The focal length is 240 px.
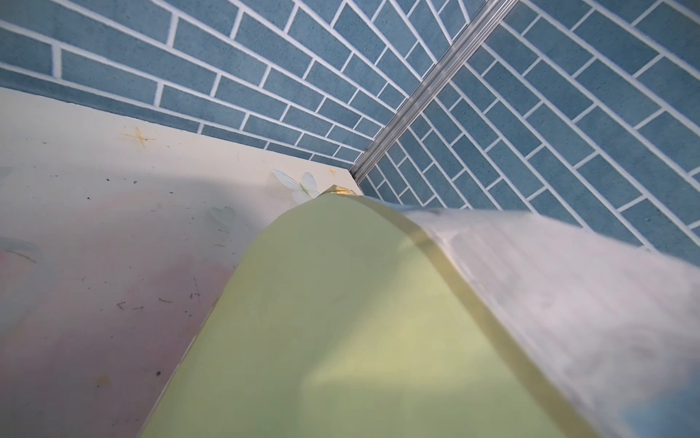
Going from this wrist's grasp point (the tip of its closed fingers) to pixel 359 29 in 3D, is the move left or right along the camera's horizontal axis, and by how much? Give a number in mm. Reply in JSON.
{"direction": "right", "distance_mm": 31}

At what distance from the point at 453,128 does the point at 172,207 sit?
574 mm

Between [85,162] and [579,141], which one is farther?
[579,141]

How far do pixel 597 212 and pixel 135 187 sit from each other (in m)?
0.692

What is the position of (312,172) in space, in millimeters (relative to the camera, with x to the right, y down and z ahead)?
(-61, -135, 536)

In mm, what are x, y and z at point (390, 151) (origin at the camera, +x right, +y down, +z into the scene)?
(137, -224, 674)

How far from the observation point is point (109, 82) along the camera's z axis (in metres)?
0.293

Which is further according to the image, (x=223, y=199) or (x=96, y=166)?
(x=223, y=199)

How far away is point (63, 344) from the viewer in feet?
0.584

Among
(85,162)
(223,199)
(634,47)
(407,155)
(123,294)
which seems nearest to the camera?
(123,294)

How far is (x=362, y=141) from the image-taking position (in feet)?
2.090

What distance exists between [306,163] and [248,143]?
4.94 inches

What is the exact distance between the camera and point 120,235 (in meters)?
0.240

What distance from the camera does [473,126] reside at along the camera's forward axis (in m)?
0.541

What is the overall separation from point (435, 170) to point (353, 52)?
30.9 cm

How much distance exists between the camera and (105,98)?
303 mm

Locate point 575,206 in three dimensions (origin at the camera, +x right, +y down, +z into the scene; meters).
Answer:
(0.424, -0.055, 0.442)

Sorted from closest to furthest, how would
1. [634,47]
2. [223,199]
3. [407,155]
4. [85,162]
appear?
[85,162]
[223,199]
[634,47]
[407,155]

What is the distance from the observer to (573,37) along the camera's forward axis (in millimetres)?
436

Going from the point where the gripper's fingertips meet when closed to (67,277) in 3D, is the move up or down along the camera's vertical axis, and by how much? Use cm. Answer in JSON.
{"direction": "up", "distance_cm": 2.3}

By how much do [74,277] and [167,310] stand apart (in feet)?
0.235

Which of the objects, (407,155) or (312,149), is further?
(407,155)

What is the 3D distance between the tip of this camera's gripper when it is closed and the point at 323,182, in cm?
47.6

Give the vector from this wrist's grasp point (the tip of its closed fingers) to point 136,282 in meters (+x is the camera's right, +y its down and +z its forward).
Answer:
(-0.188, -0.014, 0.133)

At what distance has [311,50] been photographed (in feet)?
1.264

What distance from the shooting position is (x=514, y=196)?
0.500m

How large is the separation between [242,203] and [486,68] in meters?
0.563
